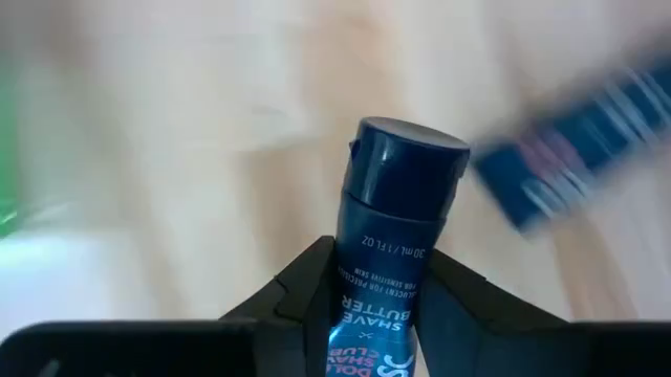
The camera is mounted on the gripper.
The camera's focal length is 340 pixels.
Give the fingertip-relative position of the small dark tube at pixel [404, 199], gripper frame. I need it in inches.
=> 0.2 to the right, 1.1 up, 1.0 back
